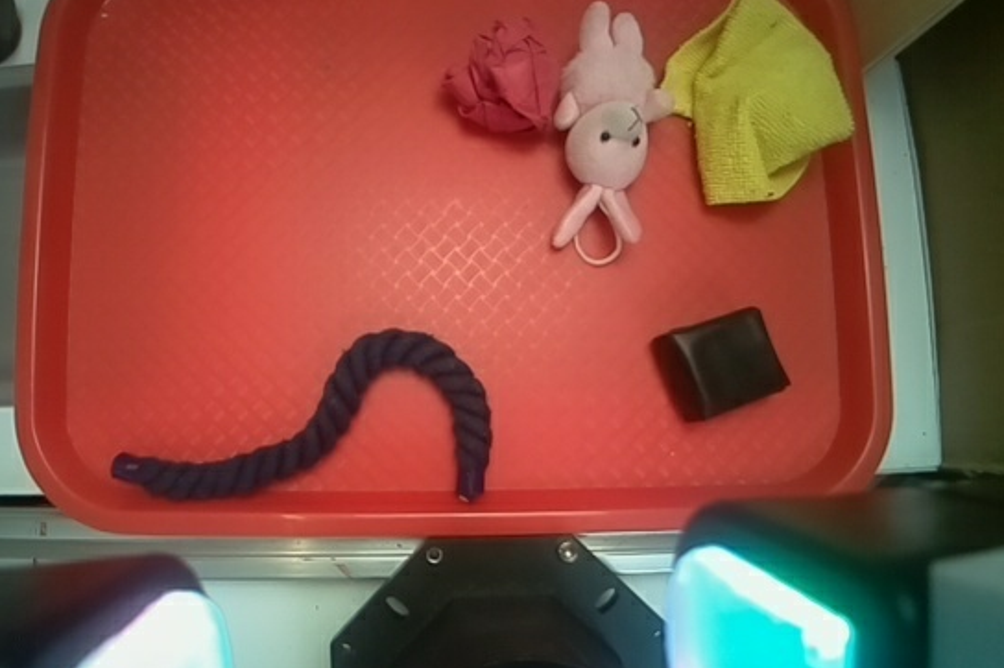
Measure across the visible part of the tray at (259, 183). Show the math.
True size ≈ 40.9 cm
Opposite edges: (24, 231), (877, 231)
Apparent size = 877 - 24 = 853 px
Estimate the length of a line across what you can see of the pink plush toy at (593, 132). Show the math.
True size ≈ 4.3 cm
Opposite edges: (554, 123), (646, 145)
Apparent size = √((646 - 554)² + (145 - 123)²) = 95 px
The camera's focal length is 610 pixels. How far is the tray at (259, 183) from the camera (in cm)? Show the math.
Depth = focal length × true size / apparent size = 610 × 40.9 / 853 = 29.2 cm
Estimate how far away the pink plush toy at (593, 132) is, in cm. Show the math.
Depth = focal length × true size / apparent size = 610 × 4.3 / 95 = 27.6 cm
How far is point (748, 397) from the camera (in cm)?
27.0
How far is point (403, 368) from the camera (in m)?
0.286
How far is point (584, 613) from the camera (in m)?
0.262
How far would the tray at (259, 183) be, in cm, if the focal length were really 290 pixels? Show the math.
Depth = focal length × true size / apparent size = 290 × 40.9 / 853 = 13.9 cm
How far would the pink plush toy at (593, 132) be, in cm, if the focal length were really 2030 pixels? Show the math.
Depth = focal length × true size / apparent size = 2030 × 4.3 / 95 = 91.9 cm
